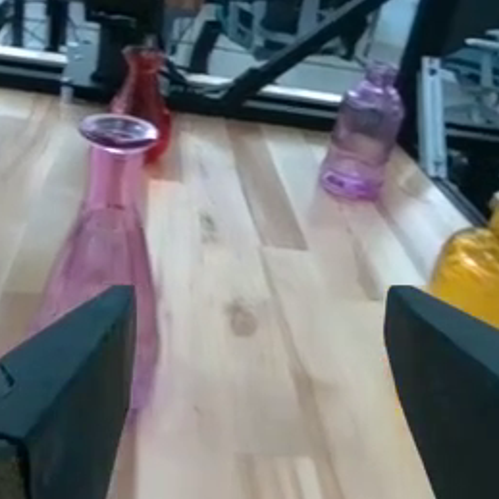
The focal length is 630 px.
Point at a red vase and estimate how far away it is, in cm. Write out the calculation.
Pixel: (143, 91)
Opposite edges: (110, 108), (162, 102)
Apparent span = √((162 - 110)² + (108 - 102)²) = 52 px
Physical span ≈ 5.0 cm
Distance = focal length × physical span / apparent span = 630 × 5.0 / 52 = 60.6 cm
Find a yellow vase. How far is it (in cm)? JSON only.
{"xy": [494, 274], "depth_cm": 31.9}
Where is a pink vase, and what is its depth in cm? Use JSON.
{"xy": [105, 255], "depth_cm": 28.3}
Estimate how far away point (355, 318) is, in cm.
43.0
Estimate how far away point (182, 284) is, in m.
0.43
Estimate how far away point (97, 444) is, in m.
0.08
